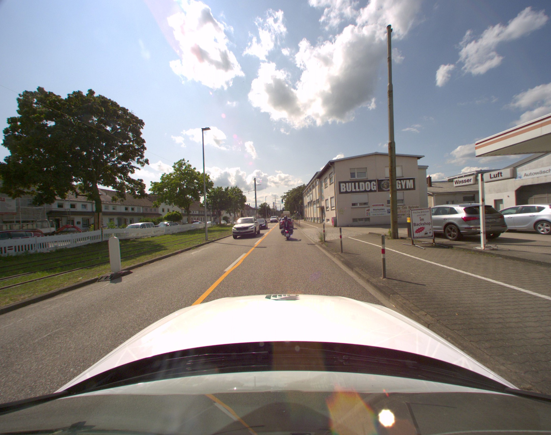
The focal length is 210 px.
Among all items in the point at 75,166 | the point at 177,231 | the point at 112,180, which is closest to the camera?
the point at 75,166

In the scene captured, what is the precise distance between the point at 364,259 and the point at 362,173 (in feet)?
64.0

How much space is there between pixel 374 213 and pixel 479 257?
60.1 feet

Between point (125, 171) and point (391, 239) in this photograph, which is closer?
point (391, 239)

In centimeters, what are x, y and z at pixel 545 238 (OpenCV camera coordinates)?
(1102, 90, 854)

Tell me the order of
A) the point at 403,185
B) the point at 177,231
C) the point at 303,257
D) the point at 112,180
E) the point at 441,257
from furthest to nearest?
the point at 177,231, the point at 403,185, the point at 112,180, the point at 303,257, the point at 441,257

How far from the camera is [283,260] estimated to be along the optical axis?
742cm

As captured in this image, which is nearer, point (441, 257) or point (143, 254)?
point (441, 257)

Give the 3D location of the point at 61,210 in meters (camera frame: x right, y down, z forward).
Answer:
(-32.57, -0.83, 30.77)

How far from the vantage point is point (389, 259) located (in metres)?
6.37

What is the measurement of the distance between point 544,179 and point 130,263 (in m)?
30.9

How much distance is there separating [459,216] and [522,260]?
4.26m

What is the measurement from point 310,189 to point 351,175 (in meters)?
21.0

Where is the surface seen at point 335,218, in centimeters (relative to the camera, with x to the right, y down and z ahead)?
(653, 28, 2397)

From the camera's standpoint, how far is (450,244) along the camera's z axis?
7633 mm

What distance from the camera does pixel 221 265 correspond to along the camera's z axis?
666 cm

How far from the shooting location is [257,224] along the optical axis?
18118mm

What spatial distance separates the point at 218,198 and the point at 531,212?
4509cm

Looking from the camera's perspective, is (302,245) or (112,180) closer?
(302,245)

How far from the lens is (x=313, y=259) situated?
751cm

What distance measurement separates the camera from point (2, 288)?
18.1 ft

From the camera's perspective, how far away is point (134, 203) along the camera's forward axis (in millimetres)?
46895

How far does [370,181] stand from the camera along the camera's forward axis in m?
23.3
